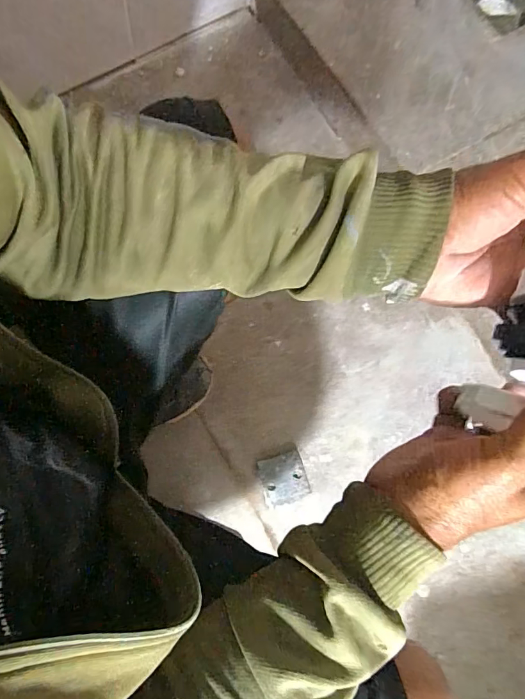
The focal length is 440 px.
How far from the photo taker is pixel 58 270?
303mm

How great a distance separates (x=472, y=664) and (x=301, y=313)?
1.867 feet

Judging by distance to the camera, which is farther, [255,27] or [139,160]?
[255,27]

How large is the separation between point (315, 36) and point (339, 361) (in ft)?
1.921

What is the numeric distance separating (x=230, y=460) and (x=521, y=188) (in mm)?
545

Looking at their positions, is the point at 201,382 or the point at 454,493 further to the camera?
the point at 201,382

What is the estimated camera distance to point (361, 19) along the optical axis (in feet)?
2.903

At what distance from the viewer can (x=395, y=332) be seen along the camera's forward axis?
0.816 meters

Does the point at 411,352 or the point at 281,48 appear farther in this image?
the point at 281,48

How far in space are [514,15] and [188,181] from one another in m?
1.011

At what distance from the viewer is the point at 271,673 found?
232mm

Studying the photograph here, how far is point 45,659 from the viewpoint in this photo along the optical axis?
16.1 centimetres

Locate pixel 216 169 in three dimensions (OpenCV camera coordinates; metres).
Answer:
(-0.032, -0.108, 0.290)

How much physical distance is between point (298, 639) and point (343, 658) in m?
0.027

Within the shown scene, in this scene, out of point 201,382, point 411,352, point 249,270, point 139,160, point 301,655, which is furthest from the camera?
point 411,352

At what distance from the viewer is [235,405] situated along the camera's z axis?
740mm

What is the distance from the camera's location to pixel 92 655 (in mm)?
178

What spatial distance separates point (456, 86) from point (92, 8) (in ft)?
2.087

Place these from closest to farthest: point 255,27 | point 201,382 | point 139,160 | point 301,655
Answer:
point 301,655 < point 139,160 < point 201,382 < point 255,27

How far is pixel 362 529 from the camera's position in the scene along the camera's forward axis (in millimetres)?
272

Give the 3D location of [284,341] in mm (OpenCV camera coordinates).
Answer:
(31, -5, 782)

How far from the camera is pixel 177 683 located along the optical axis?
23.9cm

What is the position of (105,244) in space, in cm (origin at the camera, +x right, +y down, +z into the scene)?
(-10.7, -6.7, 29.5)
